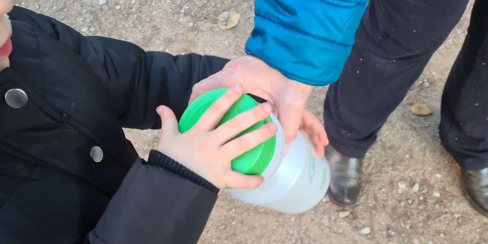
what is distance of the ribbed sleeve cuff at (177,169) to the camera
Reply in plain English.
Roughly 0.695m from the viewpoint.
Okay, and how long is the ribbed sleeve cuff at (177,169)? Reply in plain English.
Around 0.079m, longest side.
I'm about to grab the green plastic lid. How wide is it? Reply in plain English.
Somewhere near 0.099m.
